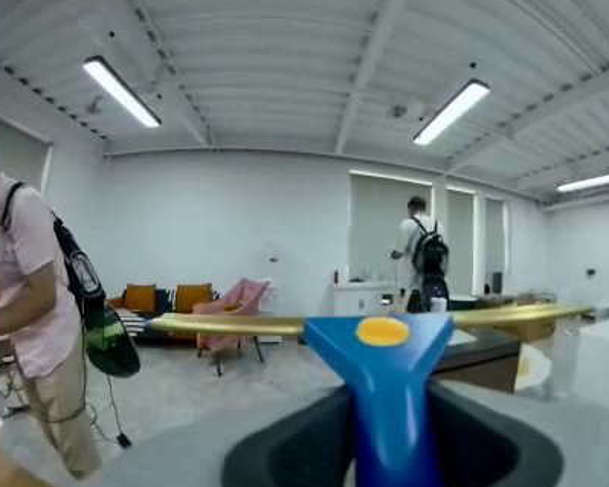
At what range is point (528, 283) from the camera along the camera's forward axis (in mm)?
3287

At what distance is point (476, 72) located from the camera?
1.453m

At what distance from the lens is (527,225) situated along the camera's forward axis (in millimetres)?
3422

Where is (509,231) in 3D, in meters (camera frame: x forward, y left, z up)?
(3.415, -3.983, 0.365)

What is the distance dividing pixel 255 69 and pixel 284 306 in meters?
2.847

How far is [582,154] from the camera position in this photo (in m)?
1.735

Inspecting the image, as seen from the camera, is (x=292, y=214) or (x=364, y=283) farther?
(x=292, y=214)

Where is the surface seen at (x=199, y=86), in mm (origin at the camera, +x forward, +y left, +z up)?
(2284, 1192, 1638)

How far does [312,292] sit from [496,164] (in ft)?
12.303

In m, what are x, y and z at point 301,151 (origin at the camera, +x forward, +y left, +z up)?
(3.350, 0.085, 1.322)

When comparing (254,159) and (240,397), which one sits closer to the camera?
(240,397)

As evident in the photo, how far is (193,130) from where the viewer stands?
2.868 metres

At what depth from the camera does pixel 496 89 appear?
153.6 cm

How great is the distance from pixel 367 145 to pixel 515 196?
3402 mm

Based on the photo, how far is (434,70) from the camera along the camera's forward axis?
5.351 feet

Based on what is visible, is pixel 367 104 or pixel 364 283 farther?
pixel 364 283

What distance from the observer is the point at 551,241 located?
10.615 feet

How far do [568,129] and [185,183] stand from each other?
5226mm

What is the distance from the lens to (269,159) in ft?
11.619

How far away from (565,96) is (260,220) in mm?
3930

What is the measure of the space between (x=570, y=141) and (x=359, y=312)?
3.800m
